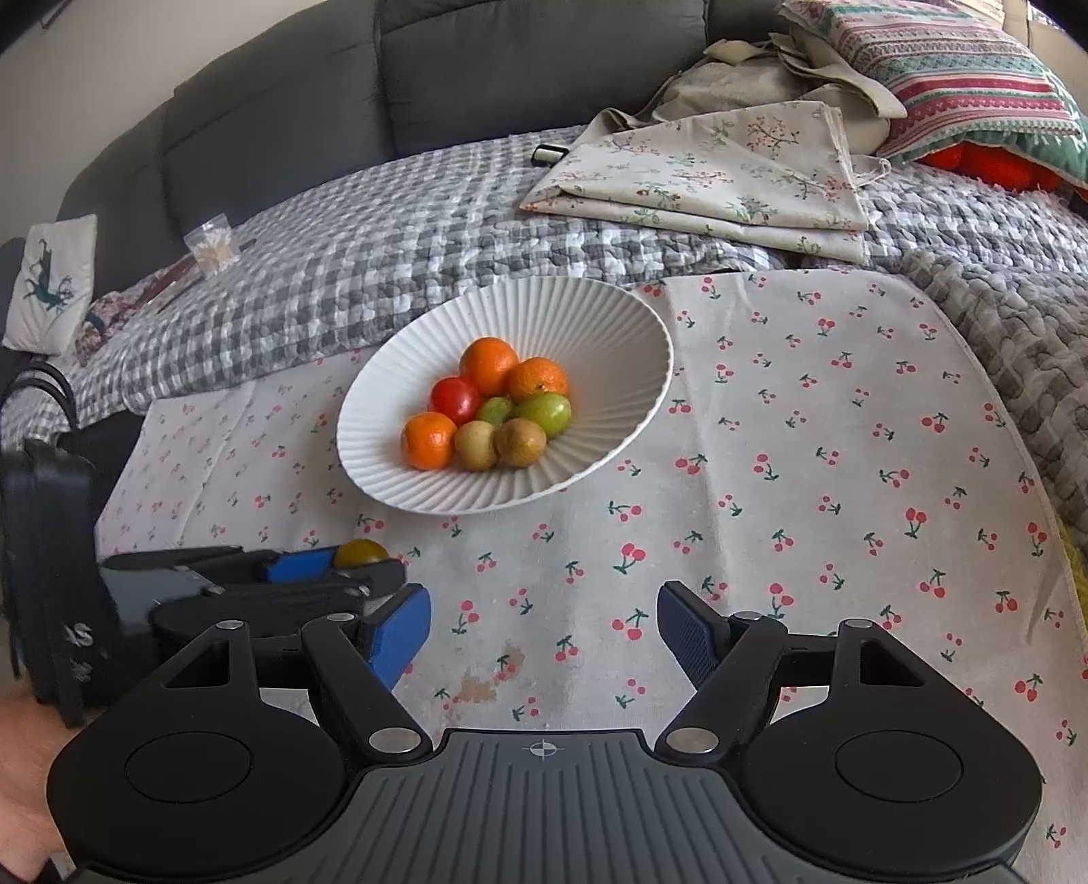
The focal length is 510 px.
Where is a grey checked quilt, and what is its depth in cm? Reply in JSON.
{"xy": [407, 239], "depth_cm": 44.3}
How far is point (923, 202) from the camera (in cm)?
33.6
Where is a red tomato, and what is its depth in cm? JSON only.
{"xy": [455, 400], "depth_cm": 30.7}
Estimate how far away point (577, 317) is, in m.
0.35
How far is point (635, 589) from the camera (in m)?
0.24
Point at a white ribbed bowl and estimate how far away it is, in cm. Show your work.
Pixel: (612, 327)
Edges: (347, 474), (660, 318)
Apparent size = √((660 − 347)² + (474 − 318)²) = 350 px
True size ≈ 21.3 cm
Distance = focal length × true size / apparent size = 510 × 21.3 / 350 = 31.0 cm
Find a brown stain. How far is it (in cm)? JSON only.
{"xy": [479, 686], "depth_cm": 22.4}
